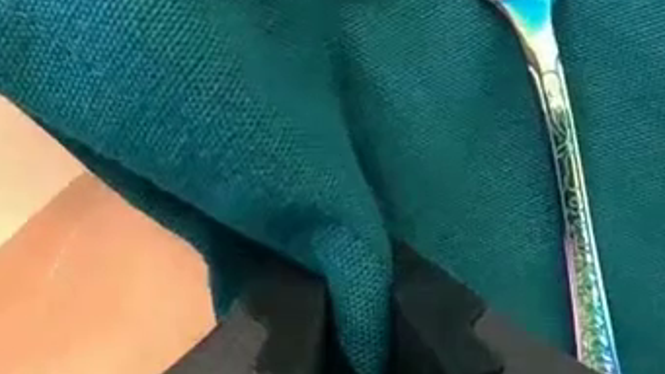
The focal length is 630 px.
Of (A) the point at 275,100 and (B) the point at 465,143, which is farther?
(B) the point at 465,143

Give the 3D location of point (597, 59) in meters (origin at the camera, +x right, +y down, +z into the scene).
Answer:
(0.044, -0.021, 0.107)

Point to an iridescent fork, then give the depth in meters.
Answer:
(531,39), 0.104 meters

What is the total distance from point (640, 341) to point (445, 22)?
0.070 metres

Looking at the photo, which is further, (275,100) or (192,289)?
(192,289)

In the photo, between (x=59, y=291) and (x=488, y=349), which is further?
(x=59, y=291)

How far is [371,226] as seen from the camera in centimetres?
8.7

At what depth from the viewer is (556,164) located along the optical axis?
110mm

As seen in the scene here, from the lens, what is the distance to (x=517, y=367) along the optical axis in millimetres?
63

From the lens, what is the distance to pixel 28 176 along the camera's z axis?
10.3cm

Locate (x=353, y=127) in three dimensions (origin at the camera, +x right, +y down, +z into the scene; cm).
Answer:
(0.3, -0.9, 9.9)

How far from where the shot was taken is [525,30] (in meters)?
0.103

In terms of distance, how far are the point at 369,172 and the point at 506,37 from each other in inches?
1.24

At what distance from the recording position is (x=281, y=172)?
0.081 m

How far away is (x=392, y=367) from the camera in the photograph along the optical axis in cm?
7.9

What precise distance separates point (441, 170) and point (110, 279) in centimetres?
6.1

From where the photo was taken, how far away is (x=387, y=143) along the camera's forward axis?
0.332ft

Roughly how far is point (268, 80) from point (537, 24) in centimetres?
4.8
